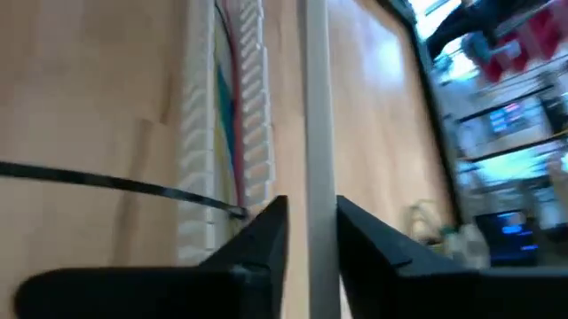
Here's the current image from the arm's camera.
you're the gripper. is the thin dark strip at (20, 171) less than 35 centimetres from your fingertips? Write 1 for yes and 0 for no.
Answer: 1
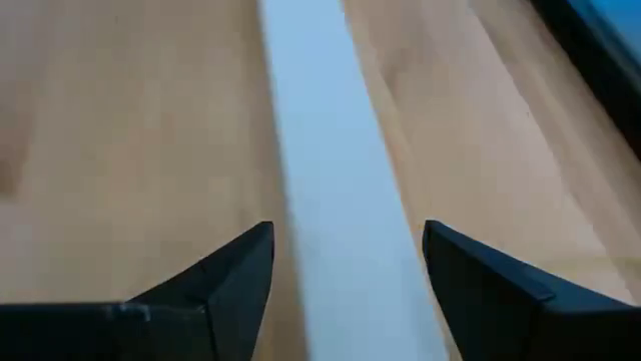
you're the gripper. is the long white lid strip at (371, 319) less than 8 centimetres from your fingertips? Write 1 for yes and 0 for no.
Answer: 1
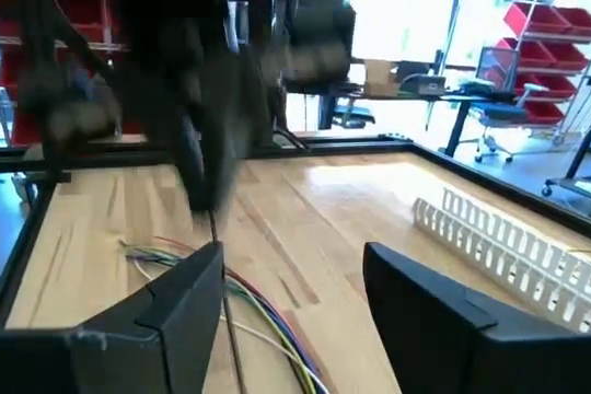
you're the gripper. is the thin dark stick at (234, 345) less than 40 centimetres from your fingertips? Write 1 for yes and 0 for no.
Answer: 1
